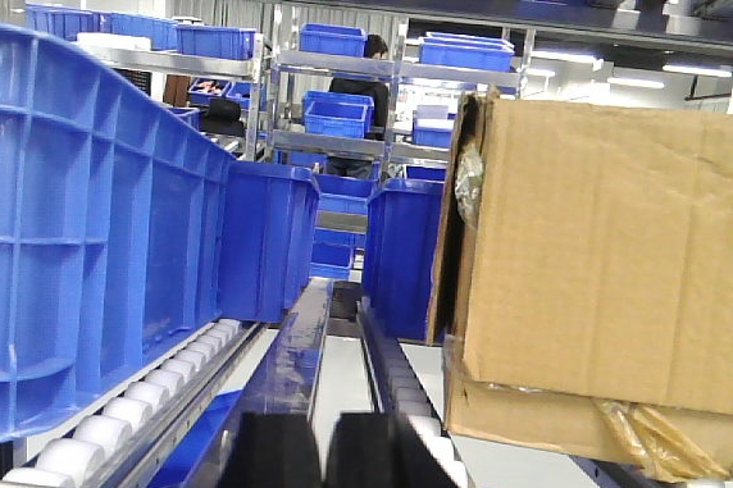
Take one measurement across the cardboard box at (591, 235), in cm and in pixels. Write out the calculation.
Real size ≈ 19.0 cm
Edge pixels: (576, 455), (601, 107)
Size in pixels = √((601 − 576)² + (455 − 107)²) = 349 px
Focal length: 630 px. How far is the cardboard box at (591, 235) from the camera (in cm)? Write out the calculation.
Depth = focal length × real size ÷ size in pixels = 630 × 19.0 ÷ 349 = 34.3 cm
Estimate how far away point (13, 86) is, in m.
0.241
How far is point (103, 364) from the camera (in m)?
0.339
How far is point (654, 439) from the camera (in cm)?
34.7
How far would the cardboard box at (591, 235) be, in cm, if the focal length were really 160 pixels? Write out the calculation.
Depth = focal length × real size ÷ size in pixels = 160 × 19.0 ÷ 349 = 8.7 cm
